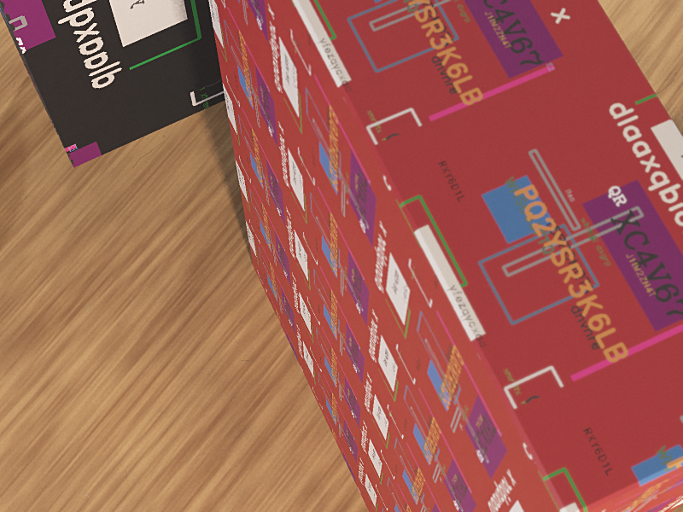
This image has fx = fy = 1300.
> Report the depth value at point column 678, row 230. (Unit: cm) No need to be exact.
24
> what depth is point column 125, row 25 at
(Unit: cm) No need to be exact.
50
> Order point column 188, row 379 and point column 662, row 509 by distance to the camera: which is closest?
point column 662, row 509
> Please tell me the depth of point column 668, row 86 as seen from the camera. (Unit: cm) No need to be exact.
60
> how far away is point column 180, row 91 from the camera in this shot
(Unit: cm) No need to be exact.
57
